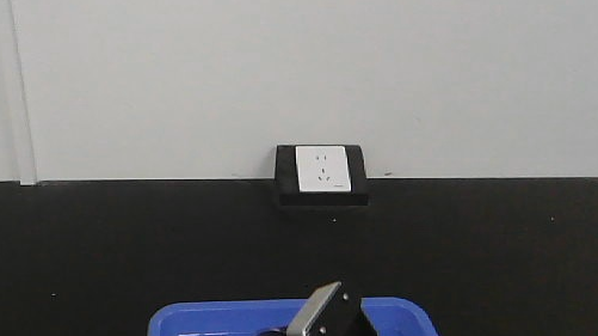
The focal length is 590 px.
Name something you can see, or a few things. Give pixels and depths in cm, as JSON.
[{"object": "black socket mounting box", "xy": [307, 176], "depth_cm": 96.9}]
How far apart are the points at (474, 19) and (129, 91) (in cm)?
57.3
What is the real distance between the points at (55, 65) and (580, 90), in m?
0.877
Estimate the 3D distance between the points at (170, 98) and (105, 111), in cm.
11.2
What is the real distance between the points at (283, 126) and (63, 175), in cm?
39.7
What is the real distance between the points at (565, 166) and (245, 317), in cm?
69.3
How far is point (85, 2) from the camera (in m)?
0.916
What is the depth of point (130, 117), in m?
0.998
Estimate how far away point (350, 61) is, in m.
0.962
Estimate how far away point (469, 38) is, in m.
0.960
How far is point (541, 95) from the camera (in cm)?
99.5
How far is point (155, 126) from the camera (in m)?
1.009
